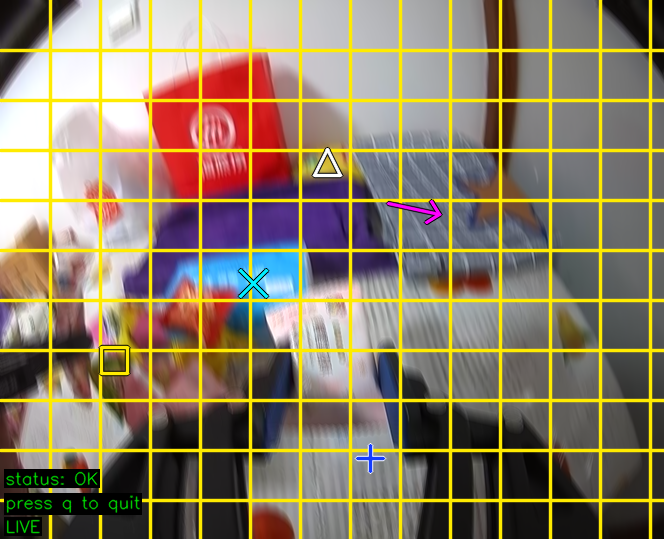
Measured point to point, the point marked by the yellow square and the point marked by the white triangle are 46.3 centimeters apart.
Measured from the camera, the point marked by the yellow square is 20.8 centimeters away.
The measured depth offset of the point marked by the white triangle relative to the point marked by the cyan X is 23.6 centimeters.
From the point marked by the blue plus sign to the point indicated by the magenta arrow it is 31.5 centimeters.
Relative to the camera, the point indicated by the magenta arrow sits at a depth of 34.9 centimeters.
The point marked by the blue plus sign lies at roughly 16.5 centimeters from the camera.
